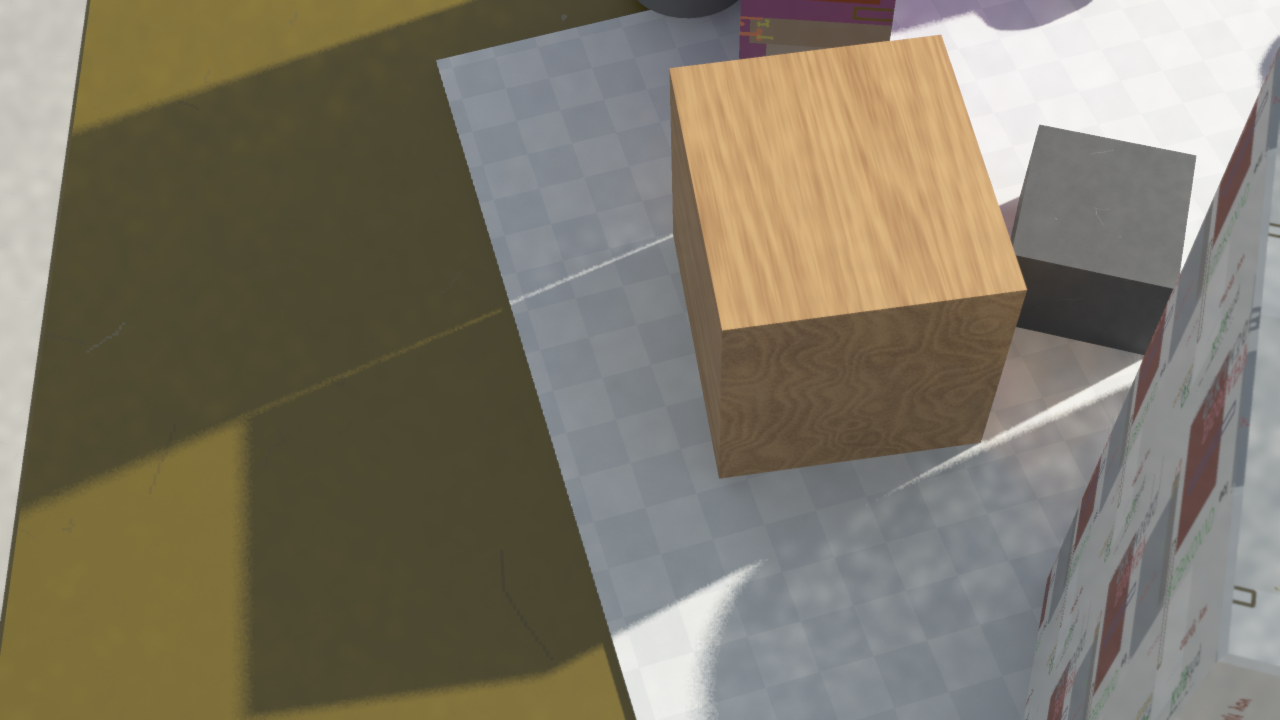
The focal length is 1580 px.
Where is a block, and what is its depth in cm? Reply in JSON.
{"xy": [838, 255], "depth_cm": 33.0}
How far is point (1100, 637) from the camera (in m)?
0.254
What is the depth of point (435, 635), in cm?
35.6
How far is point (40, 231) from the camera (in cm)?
161.5
